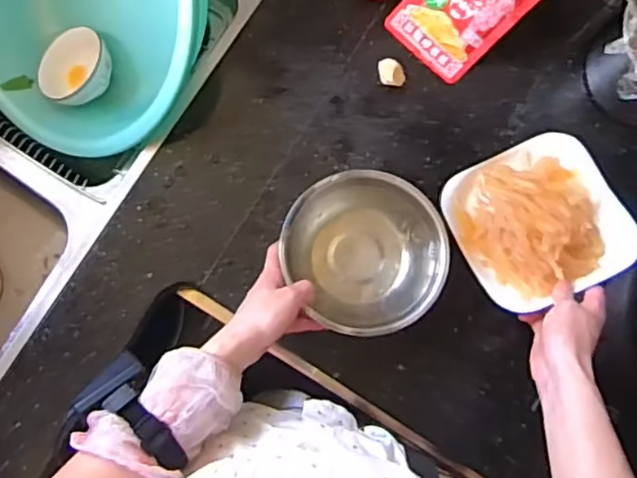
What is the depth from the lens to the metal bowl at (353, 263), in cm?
67.4
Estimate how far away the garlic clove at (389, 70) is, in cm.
72.7
